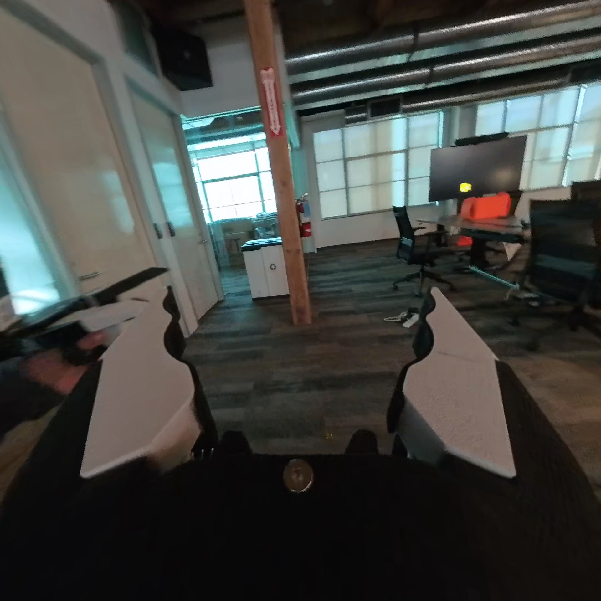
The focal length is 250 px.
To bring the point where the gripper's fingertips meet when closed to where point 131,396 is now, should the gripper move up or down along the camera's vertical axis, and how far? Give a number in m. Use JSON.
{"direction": "down", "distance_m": 0.040}

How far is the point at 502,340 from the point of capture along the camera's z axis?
1.94 meters

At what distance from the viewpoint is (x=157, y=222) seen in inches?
93.78

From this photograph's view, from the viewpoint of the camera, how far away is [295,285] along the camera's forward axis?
2.50 metres

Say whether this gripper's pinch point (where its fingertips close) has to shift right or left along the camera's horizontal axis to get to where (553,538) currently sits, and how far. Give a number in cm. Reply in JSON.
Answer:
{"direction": "right", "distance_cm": 4.6}

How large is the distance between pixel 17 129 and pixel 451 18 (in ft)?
14.65

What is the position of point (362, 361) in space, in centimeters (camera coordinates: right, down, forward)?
(47.2, 46.2, 190.4)

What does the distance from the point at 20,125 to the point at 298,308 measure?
2.19 m

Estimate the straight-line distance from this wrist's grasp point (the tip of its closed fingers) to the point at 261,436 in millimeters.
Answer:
1466

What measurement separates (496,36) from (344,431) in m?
4.93

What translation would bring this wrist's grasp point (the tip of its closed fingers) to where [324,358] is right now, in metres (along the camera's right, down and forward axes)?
(0.195, 0.478, 1.873)

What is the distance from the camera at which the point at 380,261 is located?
189.80 inches

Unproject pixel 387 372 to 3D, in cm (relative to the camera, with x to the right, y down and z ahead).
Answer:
(60.4, 50.1, 175.2)

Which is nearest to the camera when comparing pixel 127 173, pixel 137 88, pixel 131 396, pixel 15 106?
pixel 131 396

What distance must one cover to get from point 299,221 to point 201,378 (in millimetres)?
1598

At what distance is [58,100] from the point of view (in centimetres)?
162.9

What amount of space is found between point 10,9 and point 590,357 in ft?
13.11

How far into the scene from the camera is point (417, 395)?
0.07m

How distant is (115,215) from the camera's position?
2.01 metres

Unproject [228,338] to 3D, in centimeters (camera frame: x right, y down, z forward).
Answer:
(-74.3, 38.7, 258.7)

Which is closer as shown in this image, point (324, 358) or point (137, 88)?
point (324, 358)

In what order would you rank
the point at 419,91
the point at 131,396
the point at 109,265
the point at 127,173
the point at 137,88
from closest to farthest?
the point at 131,396, the point at 109,265, the point at 127,173, the point at 137,88, the point at 419,91

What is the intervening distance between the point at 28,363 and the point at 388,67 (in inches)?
207.28

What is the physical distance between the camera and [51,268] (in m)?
1.49

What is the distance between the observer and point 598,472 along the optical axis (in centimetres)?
100.8

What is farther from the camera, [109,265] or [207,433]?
[109,265]
